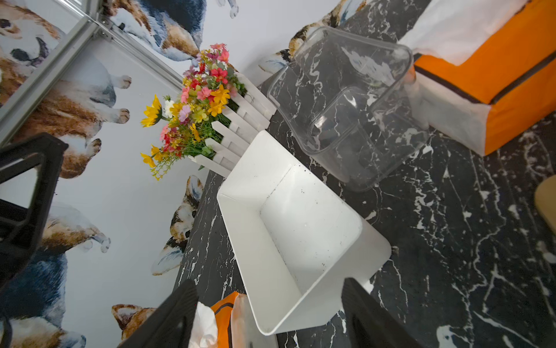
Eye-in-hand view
Q1. What move in the gripper's own frame would carry the fingertips to the orange pack near <487, 97>?
[A] 17.2 cm right, then 7.1 cm down, then 10.3 cm forward [B] 17.2 cm left, then 7.1 cm up, then 10.3 cm forward [C] 17.2 cm left, then 7.1 cm down, then 10.3 cm forward [D] 17.2 cm right, then 7.1 cm up, then 10.3 cm forward
A1. D

